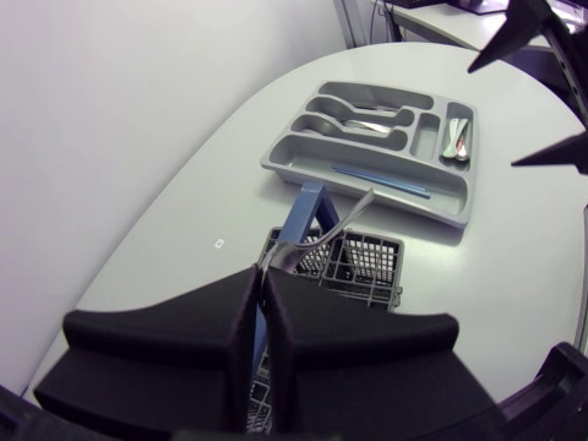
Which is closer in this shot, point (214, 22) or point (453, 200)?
point (453, 200)

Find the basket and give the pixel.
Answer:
(366,265)

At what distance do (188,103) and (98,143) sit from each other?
0.255 metres

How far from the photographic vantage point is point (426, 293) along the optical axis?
0.330 meters

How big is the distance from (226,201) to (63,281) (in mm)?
444

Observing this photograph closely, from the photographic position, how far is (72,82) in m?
0.368

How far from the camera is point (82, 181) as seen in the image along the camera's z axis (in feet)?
1.519

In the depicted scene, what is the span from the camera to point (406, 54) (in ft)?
2.176

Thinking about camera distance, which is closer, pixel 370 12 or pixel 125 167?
pixel 125 167

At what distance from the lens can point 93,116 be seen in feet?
1.431

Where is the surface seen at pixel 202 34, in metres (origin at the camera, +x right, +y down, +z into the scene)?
(-0.226, -0.482, 0.575)

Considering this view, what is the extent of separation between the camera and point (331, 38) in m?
1.044

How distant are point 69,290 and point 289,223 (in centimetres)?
62.8

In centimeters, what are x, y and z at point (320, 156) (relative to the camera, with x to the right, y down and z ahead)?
(5.1, -11.9, 50.9)

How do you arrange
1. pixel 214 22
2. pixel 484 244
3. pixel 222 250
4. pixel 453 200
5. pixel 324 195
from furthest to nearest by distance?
pixel 214 22, pixel 222 250, pixel 453 200, pixel 484 244, pixel 324 195

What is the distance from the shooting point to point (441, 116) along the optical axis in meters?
0.434

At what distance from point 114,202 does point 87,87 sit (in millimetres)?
273

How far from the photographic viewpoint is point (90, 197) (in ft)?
1.603
